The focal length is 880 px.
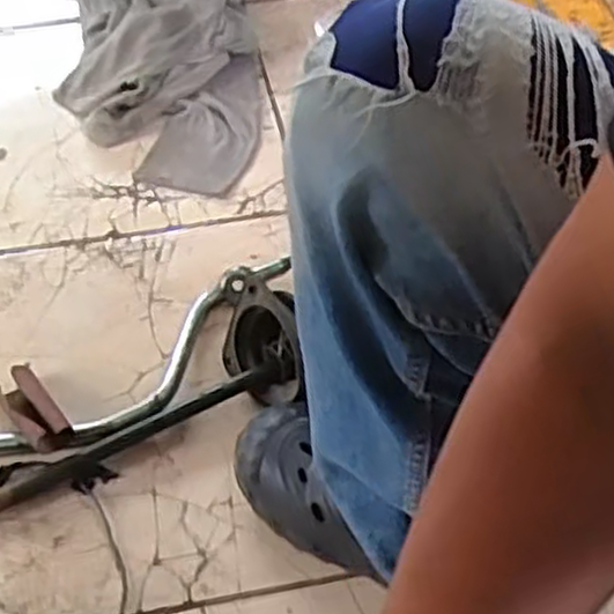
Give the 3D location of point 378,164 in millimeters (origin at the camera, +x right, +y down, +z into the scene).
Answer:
(31, -61, 382)

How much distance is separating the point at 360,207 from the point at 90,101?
0.702 metres

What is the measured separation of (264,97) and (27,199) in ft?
1.009

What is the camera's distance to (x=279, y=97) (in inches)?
42.30

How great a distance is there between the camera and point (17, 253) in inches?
35.26

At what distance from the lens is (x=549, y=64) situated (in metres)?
0.380

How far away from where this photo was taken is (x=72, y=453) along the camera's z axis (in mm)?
739

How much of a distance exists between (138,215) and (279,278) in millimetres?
193

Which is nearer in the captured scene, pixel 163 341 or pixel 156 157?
pixel 163 341

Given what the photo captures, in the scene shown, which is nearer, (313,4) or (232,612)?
(232,612)

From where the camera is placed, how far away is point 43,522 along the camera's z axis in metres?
0.709

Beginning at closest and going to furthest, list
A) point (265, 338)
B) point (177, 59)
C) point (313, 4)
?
point (265, 338) → point (177, 59) → point (313, 4)

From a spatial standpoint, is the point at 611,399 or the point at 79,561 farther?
the point at 79,561

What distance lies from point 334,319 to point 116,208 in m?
0.525

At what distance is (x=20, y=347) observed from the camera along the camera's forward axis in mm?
809

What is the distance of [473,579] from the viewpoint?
0.327 metres

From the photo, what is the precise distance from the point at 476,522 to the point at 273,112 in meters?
0.782

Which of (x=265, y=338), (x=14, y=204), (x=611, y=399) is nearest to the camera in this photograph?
(x=611, y=399)

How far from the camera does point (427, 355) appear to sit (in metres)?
0.441

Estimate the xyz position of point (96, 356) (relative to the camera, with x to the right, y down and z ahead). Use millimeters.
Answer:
(-195, 46, 810)

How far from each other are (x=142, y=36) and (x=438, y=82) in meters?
0.713

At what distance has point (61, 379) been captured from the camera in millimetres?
784

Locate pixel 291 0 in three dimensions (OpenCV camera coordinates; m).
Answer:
(-0.020, -0.409, 1.175)
